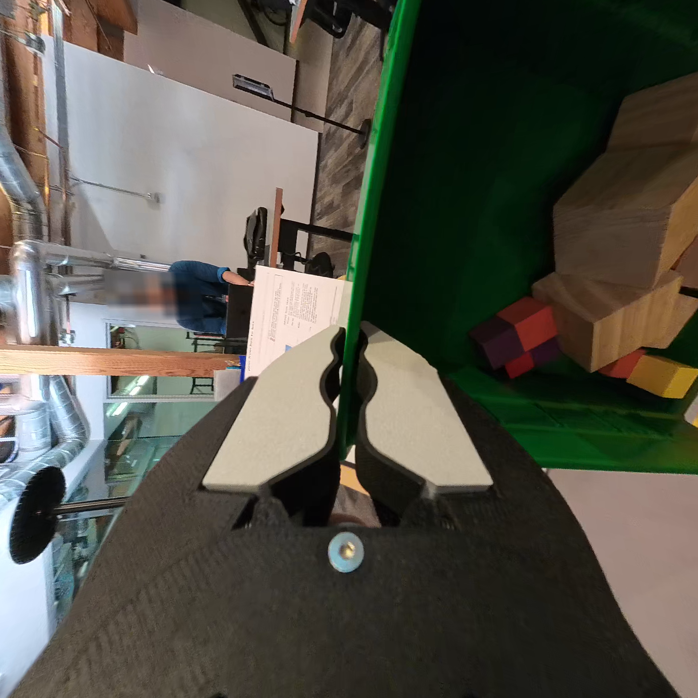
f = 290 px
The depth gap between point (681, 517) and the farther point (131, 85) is 121.2 inches.
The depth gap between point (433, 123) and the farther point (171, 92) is 132.7 inches.
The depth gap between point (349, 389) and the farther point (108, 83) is 125.9 inches.
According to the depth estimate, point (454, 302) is 8.2 inches from the camera.
